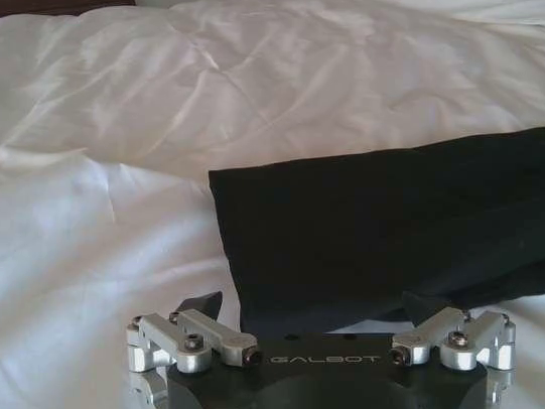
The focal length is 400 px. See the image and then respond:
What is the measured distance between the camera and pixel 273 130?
0.476 meters

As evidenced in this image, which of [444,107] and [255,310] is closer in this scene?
[255,310]

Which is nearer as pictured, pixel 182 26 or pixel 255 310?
pixel 255 310

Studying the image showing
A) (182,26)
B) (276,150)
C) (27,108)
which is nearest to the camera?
(276,150)

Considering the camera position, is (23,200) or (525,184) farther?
(525,184)

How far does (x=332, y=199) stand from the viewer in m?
0.330

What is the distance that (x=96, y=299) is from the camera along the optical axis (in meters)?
0.270

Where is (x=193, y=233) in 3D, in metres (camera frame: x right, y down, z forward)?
(-0.061, 0.023, 0.314)

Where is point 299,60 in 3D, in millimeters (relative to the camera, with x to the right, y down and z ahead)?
(49, -258, 713)

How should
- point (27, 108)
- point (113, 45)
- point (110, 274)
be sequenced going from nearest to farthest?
1. point (110, 274)
2. point (27, 108)
3. point (113, 45)

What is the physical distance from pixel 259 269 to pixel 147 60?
641mm

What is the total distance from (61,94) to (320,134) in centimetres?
43.9

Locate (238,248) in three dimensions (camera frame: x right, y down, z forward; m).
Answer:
(-0.024, 0.031, 0.286)

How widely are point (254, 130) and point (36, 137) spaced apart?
0.856ft

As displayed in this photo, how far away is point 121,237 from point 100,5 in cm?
281.3

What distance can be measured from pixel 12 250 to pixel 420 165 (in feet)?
1.103

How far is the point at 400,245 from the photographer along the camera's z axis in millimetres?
280

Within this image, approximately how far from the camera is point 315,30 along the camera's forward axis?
0.892m

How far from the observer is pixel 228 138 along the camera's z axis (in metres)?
0.469

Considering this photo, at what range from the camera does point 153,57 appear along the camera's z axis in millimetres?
789

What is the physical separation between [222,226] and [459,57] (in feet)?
1.970

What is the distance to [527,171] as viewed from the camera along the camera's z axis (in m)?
0.369

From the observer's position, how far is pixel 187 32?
0.929 metres
